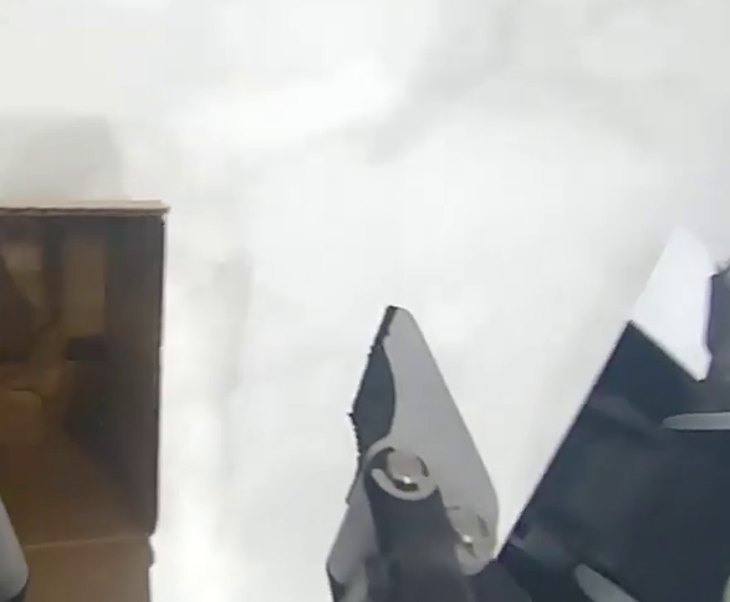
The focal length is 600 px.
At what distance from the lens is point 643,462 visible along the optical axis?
718mm

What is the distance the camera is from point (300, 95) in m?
0.23

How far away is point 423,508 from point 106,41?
0.18 metres

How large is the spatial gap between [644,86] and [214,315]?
0.768ft

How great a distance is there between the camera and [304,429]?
0.25 meters

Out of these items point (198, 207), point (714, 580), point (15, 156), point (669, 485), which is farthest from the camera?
point (669, 485)

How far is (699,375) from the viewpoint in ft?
2.53

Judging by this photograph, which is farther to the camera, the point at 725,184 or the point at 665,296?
the point at 725,184

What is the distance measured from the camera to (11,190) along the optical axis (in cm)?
17.4

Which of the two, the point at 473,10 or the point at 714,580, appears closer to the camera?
the point at 473,10

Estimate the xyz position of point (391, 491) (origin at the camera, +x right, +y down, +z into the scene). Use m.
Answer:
(0.004, 0.026, 0.084)

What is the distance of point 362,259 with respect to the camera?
0.833 ft

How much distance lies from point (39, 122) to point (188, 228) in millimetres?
64

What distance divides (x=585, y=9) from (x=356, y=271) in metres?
0.16

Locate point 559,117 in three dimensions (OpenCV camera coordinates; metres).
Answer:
(0.083, -0.081, 0.299)

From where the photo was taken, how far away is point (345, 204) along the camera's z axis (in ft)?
0.81

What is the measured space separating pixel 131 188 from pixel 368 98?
0.10m

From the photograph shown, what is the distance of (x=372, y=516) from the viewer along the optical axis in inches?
3.25

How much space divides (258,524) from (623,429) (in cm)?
58.3

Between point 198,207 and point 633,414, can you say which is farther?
point 633,414

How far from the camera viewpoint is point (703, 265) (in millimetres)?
786

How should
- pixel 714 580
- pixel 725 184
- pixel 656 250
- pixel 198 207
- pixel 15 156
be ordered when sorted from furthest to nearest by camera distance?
pixel 725 184
pixel 714 580
pixel 656 250
pixel 198 207
pixel 15 156

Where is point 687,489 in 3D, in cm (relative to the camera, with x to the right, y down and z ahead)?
(30.8, 18.5, 68.2)
